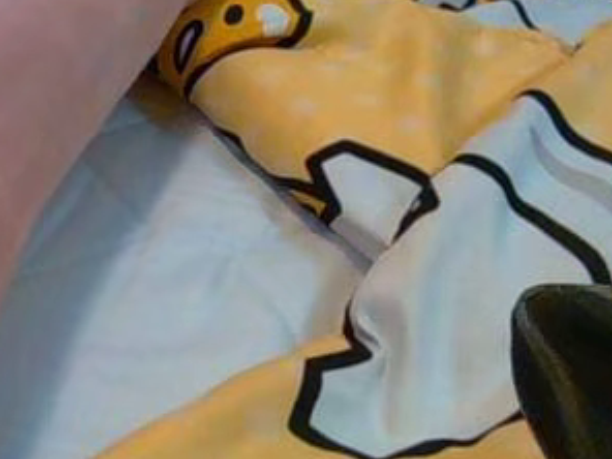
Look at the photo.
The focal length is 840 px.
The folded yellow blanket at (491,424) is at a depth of 235 millimeters.
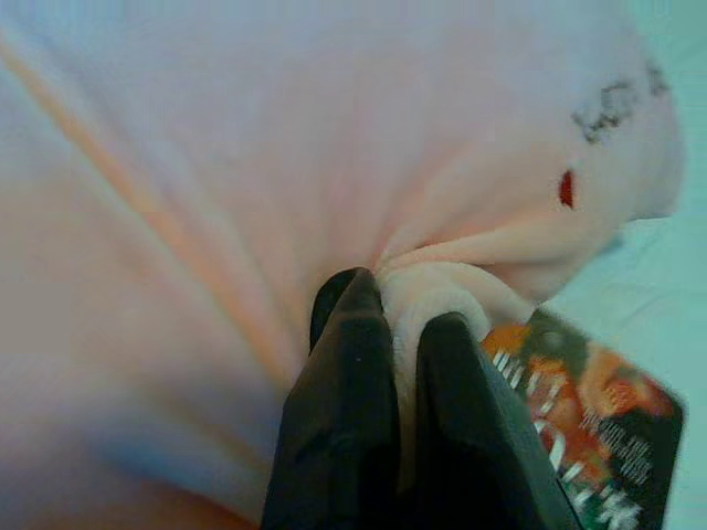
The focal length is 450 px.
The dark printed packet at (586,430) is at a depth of 215 millimeters.
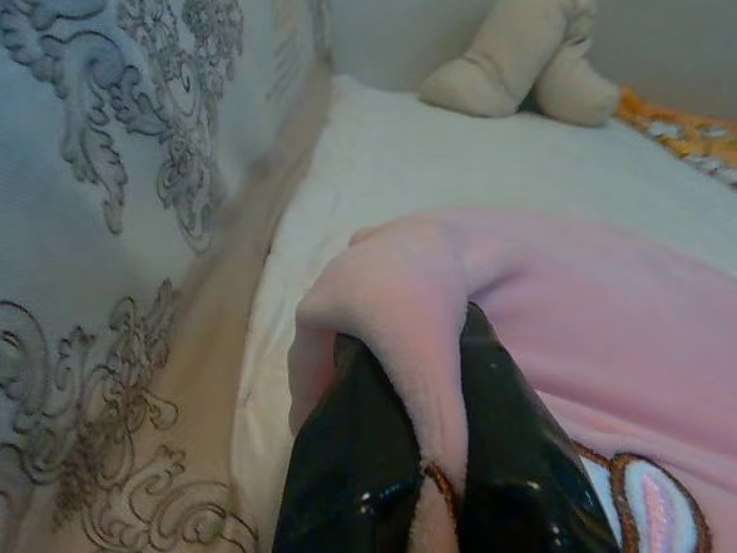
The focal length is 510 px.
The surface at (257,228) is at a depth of 599 millimeters.
